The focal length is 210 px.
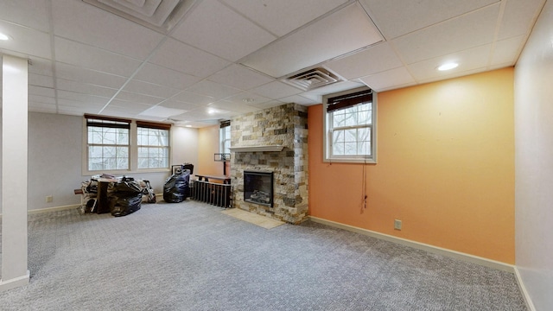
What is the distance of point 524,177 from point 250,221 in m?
3.79

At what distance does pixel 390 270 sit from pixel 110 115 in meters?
6.83

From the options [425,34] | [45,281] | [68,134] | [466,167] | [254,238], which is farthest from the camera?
[68,134]

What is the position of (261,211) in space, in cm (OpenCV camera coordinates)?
(-33, 122, 467)

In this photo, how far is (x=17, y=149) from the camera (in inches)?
86.7

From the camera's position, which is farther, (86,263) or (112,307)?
(86,263)

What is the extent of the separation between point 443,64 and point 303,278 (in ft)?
9.22

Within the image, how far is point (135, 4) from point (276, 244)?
10.1 feet

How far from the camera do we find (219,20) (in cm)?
165

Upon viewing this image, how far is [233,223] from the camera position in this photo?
4.12 metres

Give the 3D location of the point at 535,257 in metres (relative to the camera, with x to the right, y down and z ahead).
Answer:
(2.16, 0.85, 1.79)

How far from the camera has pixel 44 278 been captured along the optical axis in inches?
88.7

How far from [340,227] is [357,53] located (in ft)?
9.40

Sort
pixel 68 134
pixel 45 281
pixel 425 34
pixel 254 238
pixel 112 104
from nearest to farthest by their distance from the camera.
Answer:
pixel 425 34, pixel 45 281, pixel 254 238, pixel 112 104, pixel 68 134

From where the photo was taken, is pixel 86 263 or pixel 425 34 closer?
pixel 425 34

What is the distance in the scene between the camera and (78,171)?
212 inches

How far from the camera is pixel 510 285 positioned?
7.12 feet

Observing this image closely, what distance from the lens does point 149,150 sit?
6.58 metres

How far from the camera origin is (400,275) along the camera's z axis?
7.70 feet

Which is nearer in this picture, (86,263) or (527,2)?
(527,2)

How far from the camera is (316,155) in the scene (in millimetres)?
4242

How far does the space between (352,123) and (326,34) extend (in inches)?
85.0

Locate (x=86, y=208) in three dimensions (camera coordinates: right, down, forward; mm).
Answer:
(-4287, 1201, 4836)
